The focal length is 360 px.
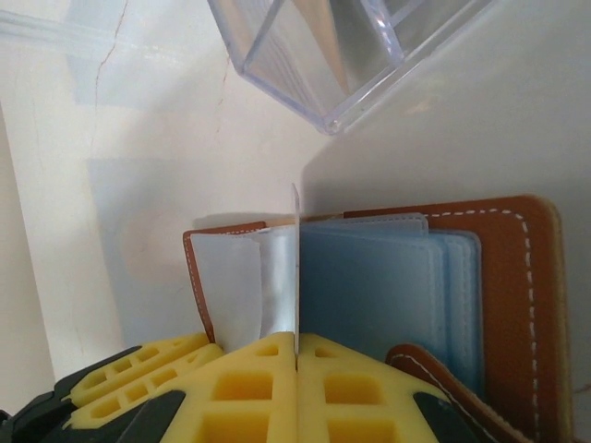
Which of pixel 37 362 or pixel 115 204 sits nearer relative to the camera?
pixel 115 204

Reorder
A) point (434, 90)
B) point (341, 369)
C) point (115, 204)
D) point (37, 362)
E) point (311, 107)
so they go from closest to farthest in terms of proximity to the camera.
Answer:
point (341, 369) < point (434, 90) < point (311, 107) < point (115, 204) < point (37, 362)

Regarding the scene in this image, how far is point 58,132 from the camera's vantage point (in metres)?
0.35

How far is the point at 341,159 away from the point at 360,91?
21 mm

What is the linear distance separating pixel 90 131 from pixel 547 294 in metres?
0.31

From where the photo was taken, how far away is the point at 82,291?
361mm

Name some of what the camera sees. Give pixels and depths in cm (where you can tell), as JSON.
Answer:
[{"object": "open reddish-brown leather card holder", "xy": [503, 277], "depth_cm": 6.8}, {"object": "thin pale card", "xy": [296, 268]}, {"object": "clear plastic box", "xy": [342, 65]}]

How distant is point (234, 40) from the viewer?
0.14 m

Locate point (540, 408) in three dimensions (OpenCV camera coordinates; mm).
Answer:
(47, 35, 68)

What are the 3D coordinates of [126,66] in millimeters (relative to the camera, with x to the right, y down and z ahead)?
(-102, -94, 219)

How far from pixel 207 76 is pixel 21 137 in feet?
1.48

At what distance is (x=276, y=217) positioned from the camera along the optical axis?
141 millimetres

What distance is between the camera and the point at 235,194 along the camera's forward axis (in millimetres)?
158

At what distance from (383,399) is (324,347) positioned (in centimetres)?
2.0

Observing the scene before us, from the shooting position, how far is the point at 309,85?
0.396ft

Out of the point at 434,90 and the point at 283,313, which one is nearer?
the point at 434,90

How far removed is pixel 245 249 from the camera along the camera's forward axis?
0.450 feet

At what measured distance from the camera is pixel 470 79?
0.282 feet
